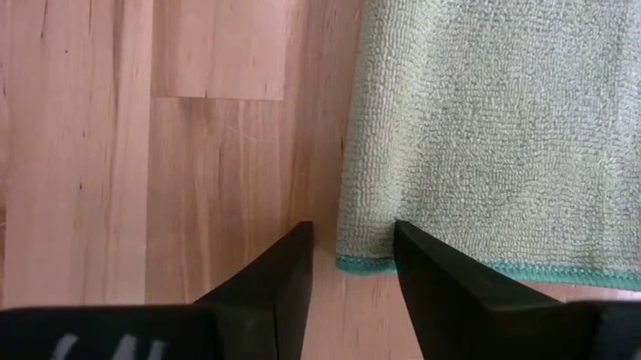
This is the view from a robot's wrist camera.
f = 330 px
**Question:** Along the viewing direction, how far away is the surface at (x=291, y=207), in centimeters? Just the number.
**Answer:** 10.4

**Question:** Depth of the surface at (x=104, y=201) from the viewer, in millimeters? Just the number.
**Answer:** 101

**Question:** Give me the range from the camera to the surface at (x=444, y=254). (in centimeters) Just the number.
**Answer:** 7.9

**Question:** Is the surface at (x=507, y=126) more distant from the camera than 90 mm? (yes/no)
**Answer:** yes

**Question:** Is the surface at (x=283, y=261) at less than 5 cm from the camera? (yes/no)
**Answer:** no

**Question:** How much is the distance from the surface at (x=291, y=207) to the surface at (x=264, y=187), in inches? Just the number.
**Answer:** 0.4

